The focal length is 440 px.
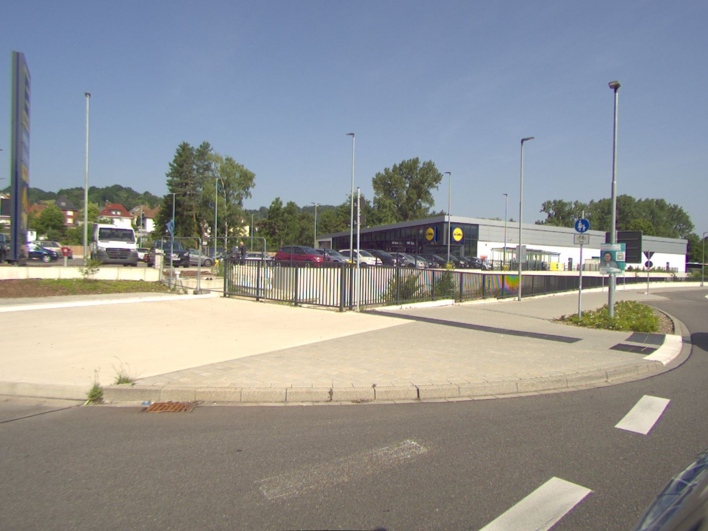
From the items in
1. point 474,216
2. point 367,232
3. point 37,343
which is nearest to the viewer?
point 37,343

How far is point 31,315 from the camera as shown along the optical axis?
9.57 m

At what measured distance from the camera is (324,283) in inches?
947

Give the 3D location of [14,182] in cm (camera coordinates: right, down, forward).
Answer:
(-1295, -303, 1611)

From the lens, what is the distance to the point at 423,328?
363 inches

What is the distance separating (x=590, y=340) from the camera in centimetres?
871

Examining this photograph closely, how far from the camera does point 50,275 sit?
16.2 meters

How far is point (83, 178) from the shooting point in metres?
20.1

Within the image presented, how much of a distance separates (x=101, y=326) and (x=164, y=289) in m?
8.82

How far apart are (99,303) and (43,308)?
145 centimetres

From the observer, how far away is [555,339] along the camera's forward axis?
8.59m

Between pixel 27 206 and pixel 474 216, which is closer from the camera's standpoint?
pixel 27 206

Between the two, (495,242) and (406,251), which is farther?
(495,242)

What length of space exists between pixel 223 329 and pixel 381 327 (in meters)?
3.26

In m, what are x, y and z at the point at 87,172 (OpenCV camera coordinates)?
(-12.65, -4.23, 20.19)

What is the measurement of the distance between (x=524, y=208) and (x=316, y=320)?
637 inches

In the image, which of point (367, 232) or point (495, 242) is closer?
point (495, 242)

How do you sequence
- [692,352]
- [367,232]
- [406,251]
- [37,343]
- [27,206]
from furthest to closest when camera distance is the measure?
1. [367,232]
2. [406,251]
3. [27,206]
4. [692,352]
5. [37,343]

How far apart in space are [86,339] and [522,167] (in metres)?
21.0

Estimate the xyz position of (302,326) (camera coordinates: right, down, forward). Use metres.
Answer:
(-1.10, 1.25, 9.24)

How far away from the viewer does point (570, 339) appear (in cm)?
869

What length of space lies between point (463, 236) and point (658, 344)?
5304 cm

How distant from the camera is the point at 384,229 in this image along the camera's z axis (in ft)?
232
